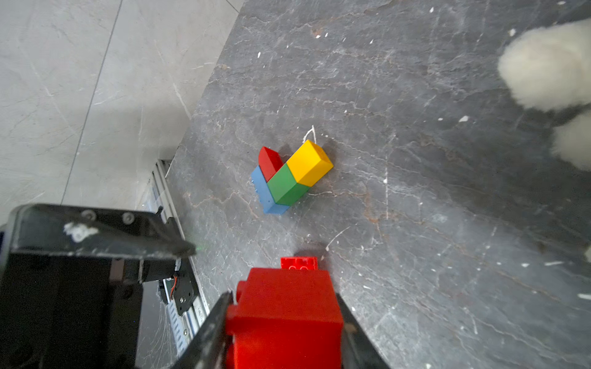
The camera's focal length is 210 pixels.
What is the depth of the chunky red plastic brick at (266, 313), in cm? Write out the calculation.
Physical span ≈ 4.5 cm
Edges: (226, 313), (341, 313)
Apparent span = 341 − 226 = 115 px
Depth = focal length × physical span ÷ apparent span = 210 × 4.5 ÷ 115 = 8.2 cm
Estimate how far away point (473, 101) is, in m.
0.17
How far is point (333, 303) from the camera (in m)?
0.09
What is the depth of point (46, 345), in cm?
10.8
